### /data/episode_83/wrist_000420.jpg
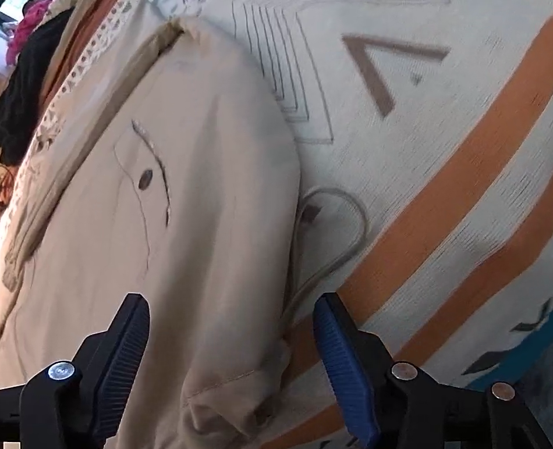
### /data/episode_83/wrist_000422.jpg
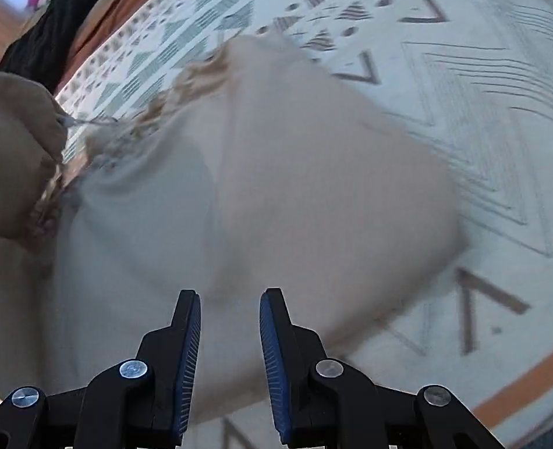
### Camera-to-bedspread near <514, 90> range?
6.7 inches

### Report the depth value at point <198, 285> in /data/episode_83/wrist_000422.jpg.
8.8 inches

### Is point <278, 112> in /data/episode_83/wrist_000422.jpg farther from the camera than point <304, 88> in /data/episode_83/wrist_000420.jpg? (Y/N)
Y

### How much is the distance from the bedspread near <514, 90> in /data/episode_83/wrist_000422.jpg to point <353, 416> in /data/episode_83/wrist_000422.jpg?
8.0 inches

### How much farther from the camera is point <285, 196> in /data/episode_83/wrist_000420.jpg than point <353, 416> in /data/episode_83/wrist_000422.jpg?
2.1 inches

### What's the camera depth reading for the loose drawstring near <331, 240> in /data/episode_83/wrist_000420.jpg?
4.6 inches

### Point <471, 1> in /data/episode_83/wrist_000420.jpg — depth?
4.2 inches

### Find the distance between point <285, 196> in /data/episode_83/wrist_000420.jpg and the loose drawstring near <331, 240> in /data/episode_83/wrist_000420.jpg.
0.8 inches

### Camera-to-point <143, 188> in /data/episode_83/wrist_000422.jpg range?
11.7 inches

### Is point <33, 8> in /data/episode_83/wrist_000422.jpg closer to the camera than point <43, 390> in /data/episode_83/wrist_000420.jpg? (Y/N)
N

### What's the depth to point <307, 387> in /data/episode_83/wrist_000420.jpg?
4.4 inches

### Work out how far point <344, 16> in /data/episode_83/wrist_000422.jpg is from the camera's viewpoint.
11.4 inches

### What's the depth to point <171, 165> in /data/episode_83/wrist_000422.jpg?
11.6 inches

